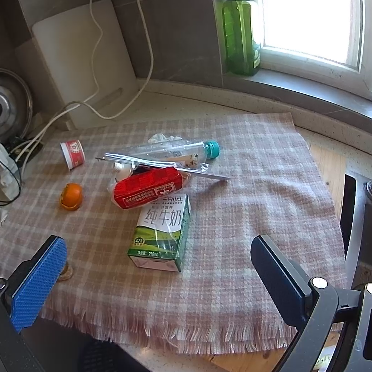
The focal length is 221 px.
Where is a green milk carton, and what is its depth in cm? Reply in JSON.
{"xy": [162, 232], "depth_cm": 27.6}
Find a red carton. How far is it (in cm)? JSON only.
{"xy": [150, 187], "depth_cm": 25.3}
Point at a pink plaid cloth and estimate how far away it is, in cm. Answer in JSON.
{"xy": [254, 193], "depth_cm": 33.4}
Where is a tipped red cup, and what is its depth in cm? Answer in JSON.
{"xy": [73, 153], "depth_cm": 45.7}
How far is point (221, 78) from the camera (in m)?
0.539
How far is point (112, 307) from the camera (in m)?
0.253
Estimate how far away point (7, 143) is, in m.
0.617
